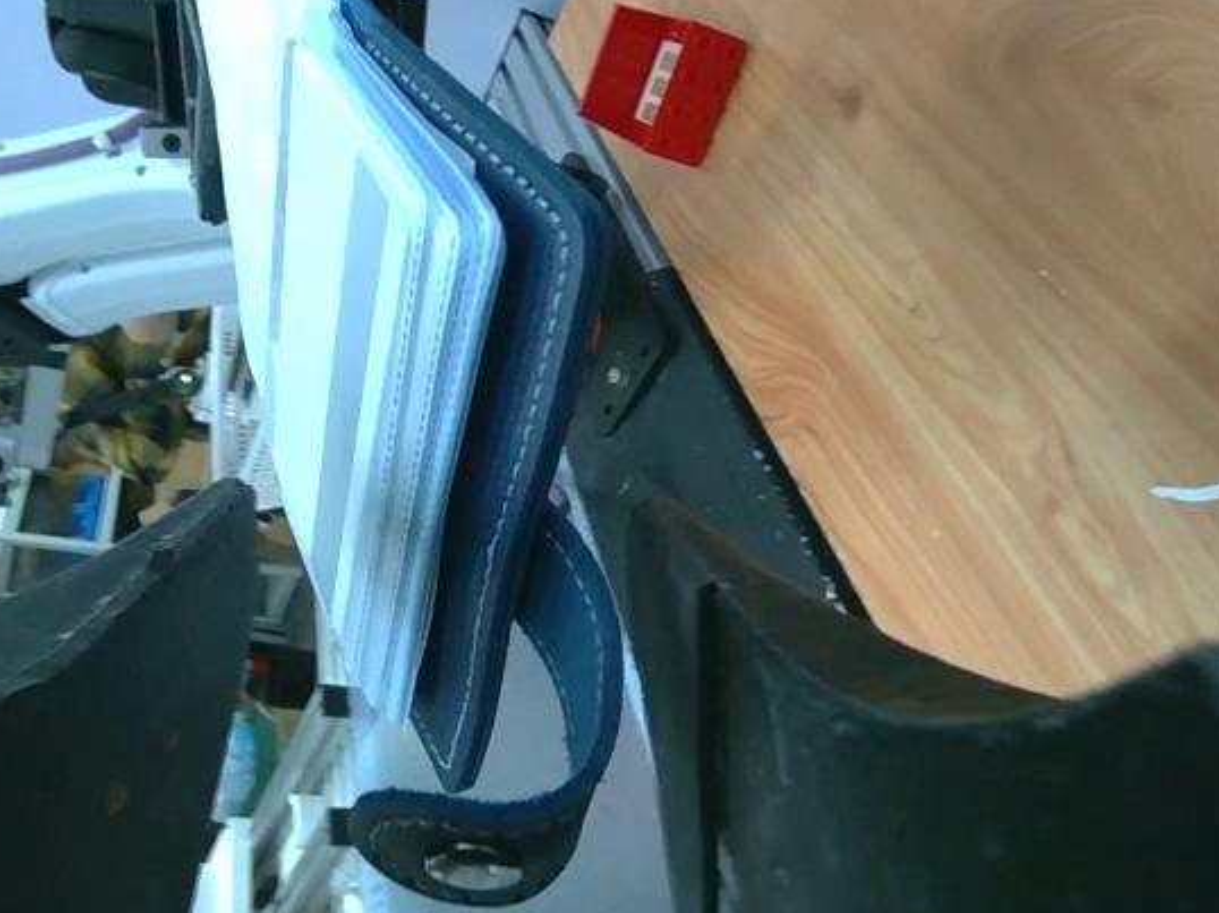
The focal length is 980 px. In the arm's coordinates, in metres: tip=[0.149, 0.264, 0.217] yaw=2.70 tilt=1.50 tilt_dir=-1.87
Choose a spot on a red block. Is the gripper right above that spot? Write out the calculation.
Red block: at (667, 60)
Going straight down, the gripper lands at: (440, 501)
Error right in the picture ≈ -0.128 m (as if seen from straight overhead; perspective puts the point's pixel right of the landing spot)
Error up in the picture ≈ 0.315 m
Picture right, in the arm's axes = (cos(yaw), sin(yaw)) = (cos(2.70), sin(2.70)) = (-0.904, 0.427)
Picture up, in the arm's axes = (-sin(yaw), cos(yaw)) = (-0.427, -0.904)
Move = error right * picture right + error up * picture up = -0.128 * (-0.904, 0.427) + 0.315 * (-0.427, -0.904) = (-0.019, -0.339) m
Goal = tip + move = (0.149, 0.264) + (-0.019, -0.339) = (0.130, -0.075) m
Distance to move = sqrt((-0.019)^2 + (-0.339)^2) = 0.340 m
Lined up (within 0.02 m)? 0.340 >= 0.02, so no
